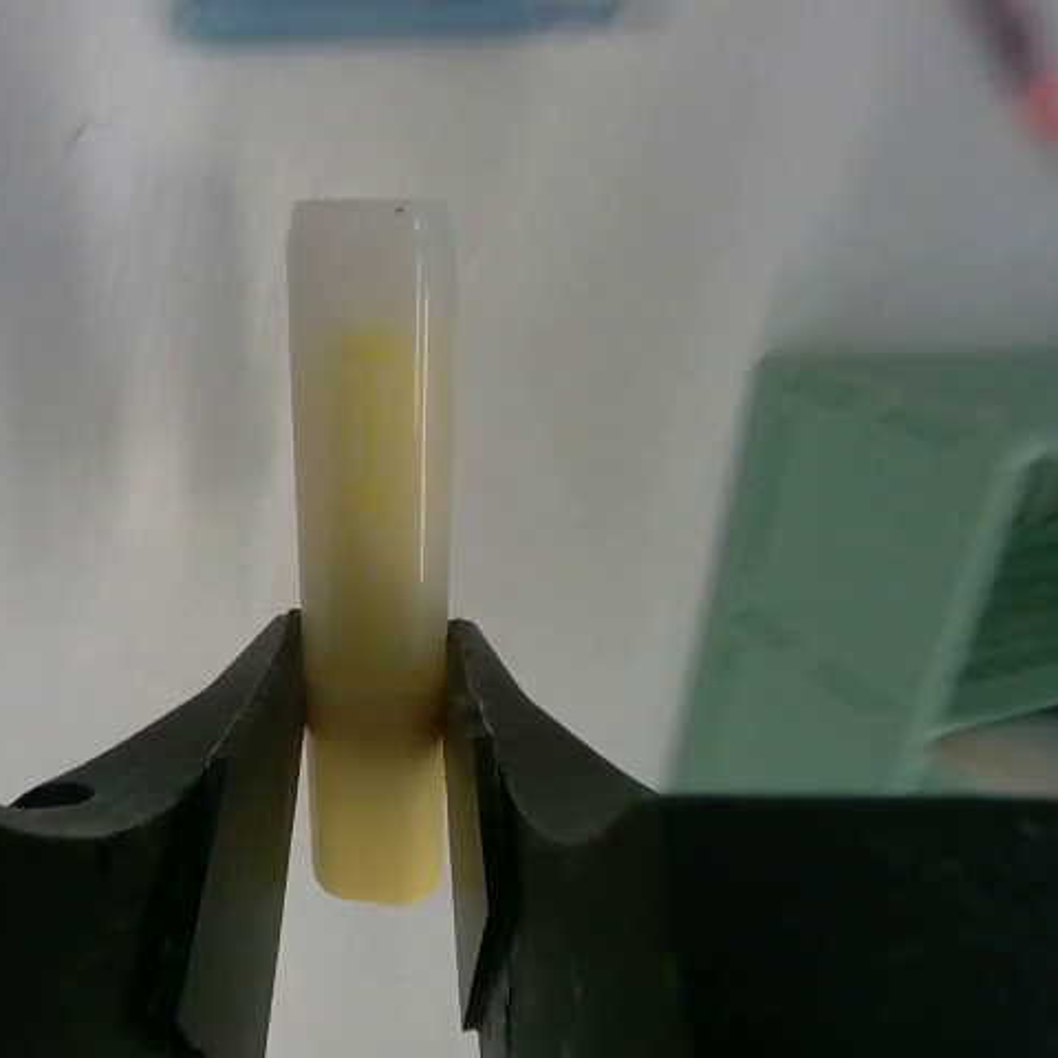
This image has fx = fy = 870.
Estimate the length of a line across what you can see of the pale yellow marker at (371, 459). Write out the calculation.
Real size ~ 10.9 cm
Opposite edges: (371, 201), (371, 902)
Size in the image = 902 - 201 = 701 px
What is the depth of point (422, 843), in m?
0.141
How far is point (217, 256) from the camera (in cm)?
20.8
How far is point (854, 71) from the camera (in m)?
0.253
